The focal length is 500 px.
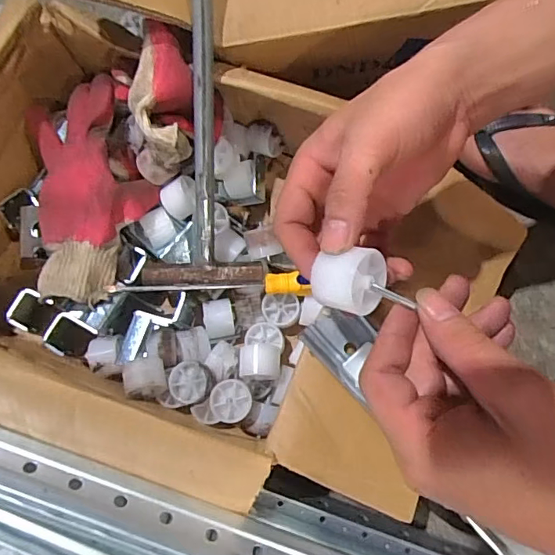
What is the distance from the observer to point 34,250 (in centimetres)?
44.8

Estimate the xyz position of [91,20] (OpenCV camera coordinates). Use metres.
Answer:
(-0.155, -0.215, 0.410)

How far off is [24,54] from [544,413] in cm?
47.1

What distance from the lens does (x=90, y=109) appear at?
1.443 ft

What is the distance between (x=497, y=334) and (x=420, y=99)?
0.410ft

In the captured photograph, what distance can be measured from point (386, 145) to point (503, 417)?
0.434ft

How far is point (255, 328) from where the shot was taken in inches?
18.03

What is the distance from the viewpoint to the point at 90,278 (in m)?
0.420

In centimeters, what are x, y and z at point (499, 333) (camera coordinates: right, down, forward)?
(11.2, 2.8, 25.2)

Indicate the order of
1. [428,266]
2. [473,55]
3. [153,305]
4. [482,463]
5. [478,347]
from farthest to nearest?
1. [153,305]
2. [428,266]
3. [473,55]
4. [478,347]
5. [482,463]

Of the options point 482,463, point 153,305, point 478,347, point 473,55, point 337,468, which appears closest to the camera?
point 482,463

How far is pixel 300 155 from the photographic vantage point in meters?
0.275

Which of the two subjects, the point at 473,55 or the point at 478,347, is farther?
the point at 473,55

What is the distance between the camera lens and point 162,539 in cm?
36.2

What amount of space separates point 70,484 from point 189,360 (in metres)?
0.128

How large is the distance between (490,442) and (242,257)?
0.994ft

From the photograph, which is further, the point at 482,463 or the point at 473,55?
the point at 473,55

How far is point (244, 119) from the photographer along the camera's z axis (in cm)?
47.8

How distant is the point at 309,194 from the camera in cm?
28.0

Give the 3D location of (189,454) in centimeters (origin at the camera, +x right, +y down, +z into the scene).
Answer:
(-6.1, 12.3, 34.6)

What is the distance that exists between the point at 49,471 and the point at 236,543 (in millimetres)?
152

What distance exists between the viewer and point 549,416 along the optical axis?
0.631 feet

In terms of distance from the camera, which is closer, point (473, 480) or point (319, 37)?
point (473, 480)
